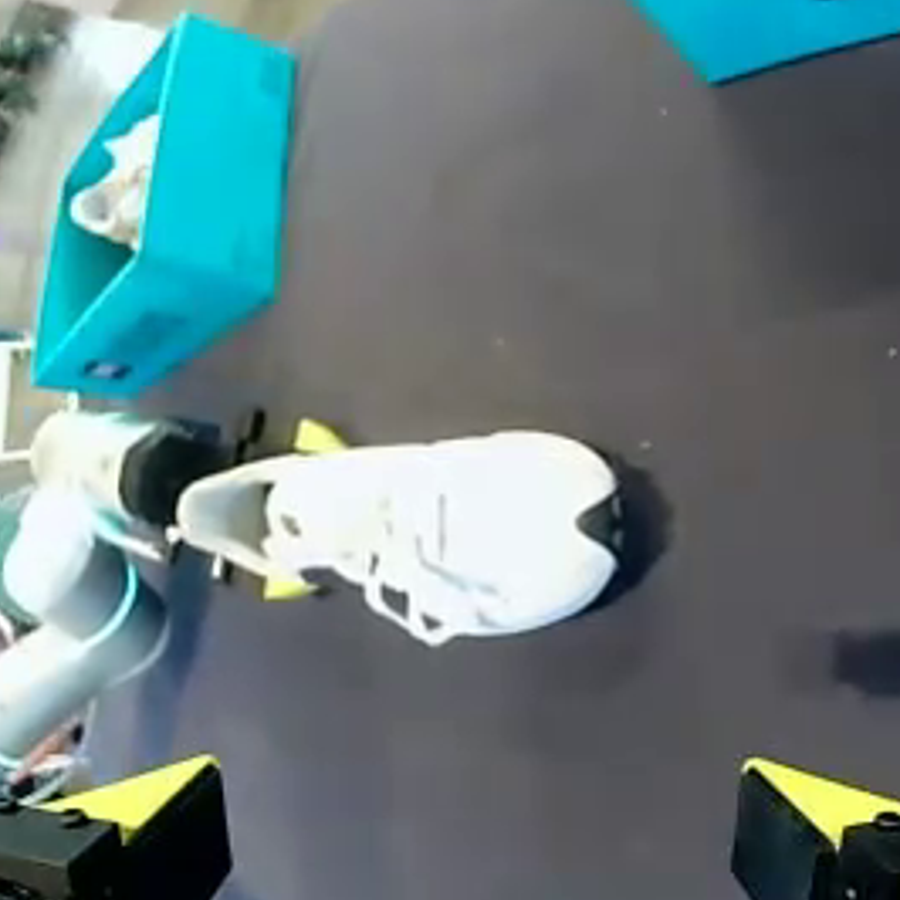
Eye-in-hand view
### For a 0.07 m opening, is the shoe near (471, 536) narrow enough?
No

